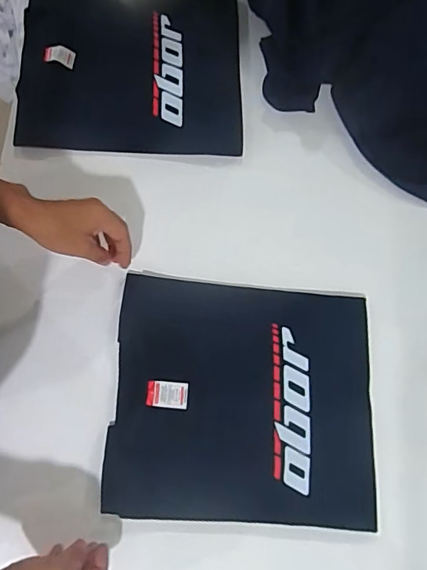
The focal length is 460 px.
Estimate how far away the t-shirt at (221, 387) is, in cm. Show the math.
Endpoints: (106, 434), (373, 434)
Physical size ≈ 34.0 cm
Size in pixels = 373 − 106 = 267 px
Distance = focal length × physical size / size in pixels = 460 × 34.0 / 267 = 58.6 cm
